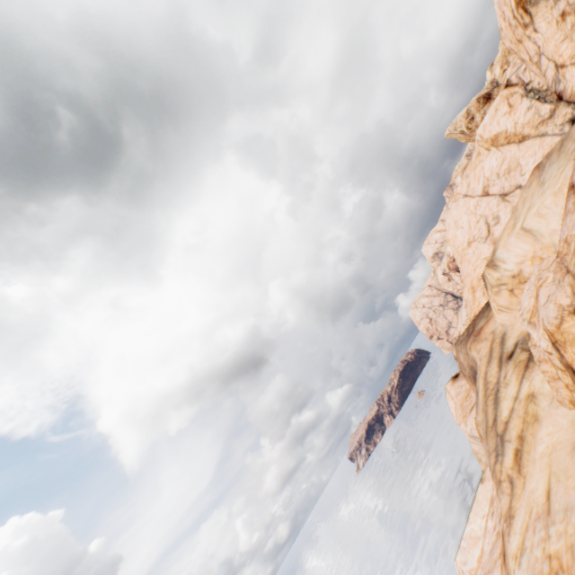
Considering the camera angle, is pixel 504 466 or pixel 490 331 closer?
pixel 504 466

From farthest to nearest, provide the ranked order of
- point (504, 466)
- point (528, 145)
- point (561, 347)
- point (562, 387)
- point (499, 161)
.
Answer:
point (499, 161) → point (528, 145) → point (504, 466) → point (562, 387) → point (561, 347)

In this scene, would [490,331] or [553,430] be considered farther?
[490,331]

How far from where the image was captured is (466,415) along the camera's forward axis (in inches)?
898

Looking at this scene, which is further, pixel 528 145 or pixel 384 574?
pixel 384 574

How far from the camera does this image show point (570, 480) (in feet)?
17.6

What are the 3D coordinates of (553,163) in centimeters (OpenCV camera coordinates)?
(680, -318, 734)

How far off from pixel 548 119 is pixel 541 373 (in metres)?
14.3

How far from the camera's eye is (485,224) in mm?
19891

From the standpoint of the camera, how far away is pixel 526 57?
36.2 ft

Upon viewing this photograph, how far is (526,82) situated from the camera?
48.6ft

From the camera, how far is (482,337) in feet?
39.4

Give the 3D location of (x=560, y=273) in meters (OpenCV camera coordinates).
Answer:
(5.65, -0.29, 5.96)

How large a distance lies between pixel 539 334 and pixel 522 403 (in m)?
2.57

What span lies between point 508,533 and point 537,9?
15.2m

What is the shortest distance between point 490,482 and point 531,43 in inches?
783

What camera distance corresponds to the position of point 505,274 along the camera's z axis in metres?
8.88

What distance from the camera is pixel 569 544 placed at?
4.67 m

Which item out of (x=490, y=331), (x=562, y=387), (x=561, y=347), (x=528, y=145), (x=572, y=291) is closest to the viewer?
(x=572, y=291)

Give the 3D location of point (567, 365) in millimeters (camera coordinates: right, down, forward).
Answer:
(5928, 1646, 6090)

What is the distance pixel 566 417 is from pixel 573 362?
1.67 m

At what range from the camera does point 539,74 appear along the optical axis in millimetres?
11203

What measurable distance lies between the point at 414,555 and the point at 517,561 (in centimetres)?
8148
